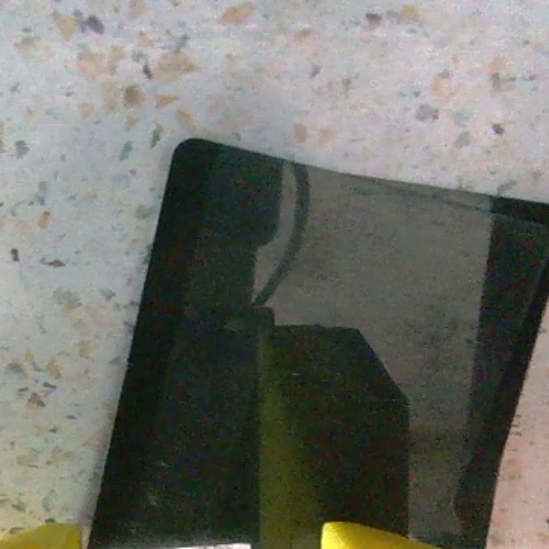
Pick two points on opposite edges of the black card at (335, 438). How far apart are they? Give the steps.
Physical size: about 6.0 cm
Endpoints: (121, 393), (495, 473)
Size in pixels = sqrt((495 - 121)^2 + (473 - 393)^2) = 382 px
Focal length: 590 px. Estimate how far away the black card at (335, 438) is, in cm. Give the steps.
Depth = focal length * physical size / size in pixels = 590 * 6.0 / 382 = 9.3 cm
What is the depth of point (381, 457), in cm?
9.0
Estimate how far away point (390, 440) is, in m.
0.090
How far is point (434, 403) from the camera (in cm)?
8.9
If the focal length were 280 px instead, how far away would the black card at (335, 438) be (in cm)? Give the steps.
Depth = focal length * physical size / size in pixels = 280 * 6.0 / 382 = 4.4 cm
